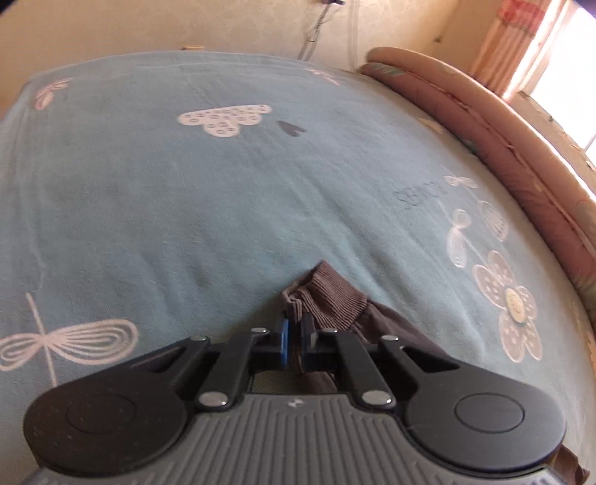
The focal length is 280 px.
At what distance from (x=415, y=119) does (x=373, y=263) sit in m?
0.545

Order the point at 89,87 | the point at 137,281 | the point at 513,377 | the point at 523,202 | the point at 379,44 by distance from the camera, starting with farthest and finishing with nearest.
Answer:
the point at 379,44 → the point at 523,202 → the point at 89,87 → the point at 513,377 → the point at 137,281

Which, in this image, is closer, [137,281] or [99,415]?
[99,415]

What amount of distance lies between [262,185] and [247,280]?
104mm

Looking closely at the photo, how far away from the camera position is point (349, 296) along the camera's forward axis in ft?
0.612

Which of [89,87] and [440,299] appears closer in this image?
[440,299]

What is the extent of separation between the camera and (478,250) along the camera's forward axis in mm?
321

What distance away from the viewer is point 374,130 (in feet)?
1.406

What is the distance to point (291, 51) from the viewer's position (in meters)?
1.088

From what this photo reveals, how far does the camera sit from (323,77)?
1.842 feet

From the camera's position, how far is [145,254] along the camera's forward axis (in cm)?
17.5

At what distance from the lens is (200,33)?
809mm

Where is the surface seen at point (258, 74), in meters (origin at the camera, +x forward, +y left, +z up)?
(0.440, 0.069, 0.330)

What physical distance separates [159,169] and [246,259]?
0.403ft

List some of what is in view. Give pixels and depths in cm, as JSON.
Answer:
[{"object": "blue bedsheet", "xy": [186, 209], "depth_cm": 20.9}, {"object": "rolled quilt", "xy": [495, 123], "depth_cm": 58.6}]

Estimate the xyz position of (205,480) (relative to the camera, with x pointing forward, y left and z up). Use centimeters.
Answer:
(3.4, 1.6, -4.0)

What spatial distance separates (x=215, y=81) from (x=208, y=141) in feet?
0.615

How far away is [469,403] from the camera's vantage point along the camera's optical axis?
0.049 meters
